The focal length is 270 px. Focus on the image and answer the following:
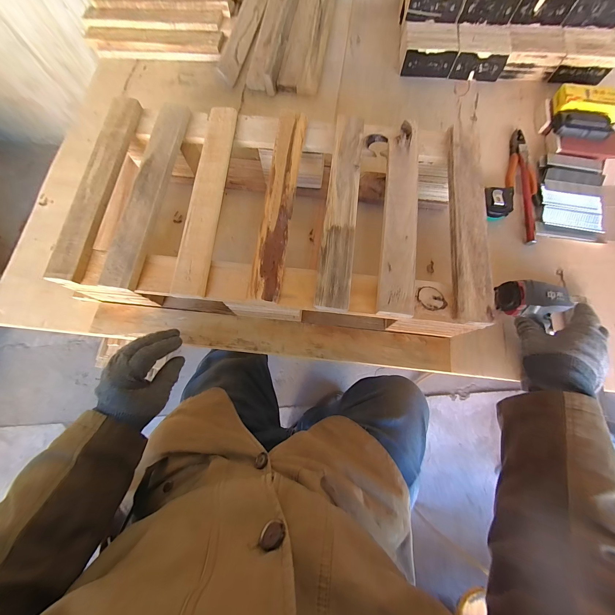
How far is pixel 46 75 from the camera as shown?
106.9cm

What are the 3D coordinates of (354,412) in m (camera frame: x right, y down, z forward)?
(0.106, 0.237, 0.607)

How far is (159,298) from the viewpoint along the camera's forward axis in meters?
0.49

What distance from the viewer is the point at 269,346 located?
1.577ft

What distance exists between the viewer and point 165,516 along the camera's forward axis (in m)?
0.27

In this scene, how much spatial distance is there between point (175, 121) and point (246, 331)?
1.262ft

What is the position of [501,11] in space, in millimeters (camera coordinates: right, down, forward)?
(429, -656, 599)

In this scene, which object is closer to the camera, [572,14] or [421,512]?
[572,14]

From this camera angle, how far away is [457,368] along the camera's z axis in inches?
19.02

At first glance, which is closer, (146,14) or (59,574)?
(59,574)

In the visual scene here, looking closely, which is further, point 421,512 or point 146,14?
point 421,512

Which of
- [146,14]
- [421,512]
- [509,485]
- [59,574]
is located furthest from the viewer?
[421,512]

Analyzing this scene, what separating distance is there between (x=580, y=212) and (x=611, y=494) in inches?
20.18

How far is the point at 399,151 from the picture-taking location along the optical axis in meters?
0.45

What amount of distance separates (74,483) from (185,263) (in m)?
0.28

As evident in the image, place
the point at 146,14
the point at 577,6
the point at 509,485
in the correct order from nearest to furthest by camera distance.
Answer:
the point at 509,485 → the point at 577,6 → the point at 146,14

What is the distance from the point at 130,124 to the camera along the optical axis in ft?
1.55

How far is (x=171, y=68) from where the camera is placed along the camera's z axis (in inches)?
27.16

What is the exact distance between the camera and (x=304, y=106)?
26.27 inches

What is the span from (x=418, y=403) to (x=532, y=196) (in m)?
0.50

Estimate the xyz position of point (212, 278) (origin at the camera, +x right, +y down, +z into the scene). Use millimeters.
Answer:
(-144, -45, 409)

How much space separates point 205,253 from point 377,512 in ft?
1.55

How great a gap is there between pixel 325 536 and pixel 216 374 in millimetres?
426
